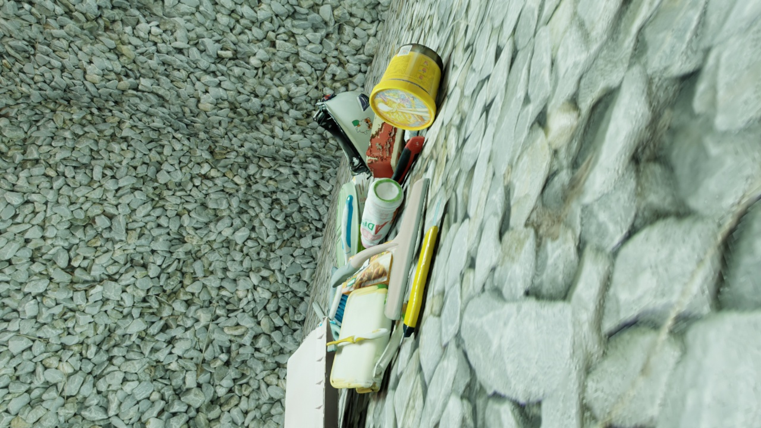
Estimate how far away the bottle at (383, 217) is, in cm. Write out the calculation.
Opposite edges: (386, 178), (369, 247)
Physical size across the view ≈ 14.6 cm
Size in pixels = √((386 - 369)² + (247 - 178)²) = 71 px
Focal length ≈ 550 px
Distance = focal length · physical size / size in pixels = 550 · 14.6 / 71 = 113.1 cm
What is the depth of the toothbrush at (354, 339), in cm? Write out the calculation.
Opposite edges: (327, 347), (389, 330)
Physical size across the view ≈ 9.7 cm
Size in pixels = √((389 - 327)² + (347 - 330)²) = 64 px
Distance = focal length · physical size / size in pixels = 550 · 9.7 / 64 = 83.4 cm
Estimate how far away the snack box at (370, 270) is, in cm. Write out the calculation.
Opposite edges: (342, 293), (390, 251)
Physical size across the view ≈ 11.4 cm
Size in pixels = √((390 - 342)² + (293 - 251)²) = 64 px
Distance = focal length · physical size / size in pixels = 550 · 11.4 / 64 = 98.0 cm
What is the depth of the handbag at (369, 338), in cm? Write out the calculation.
Opposite edges: (382, 284), (335, 387)
Physical size across the view ≈ 17.7 cm
Size in pixels = √((382 - 335)² + (387 - 284)²) = 113 px
Distance = focal length · physical size / size in pixels = 550 · 17.7 / 113 = 86.2 cm
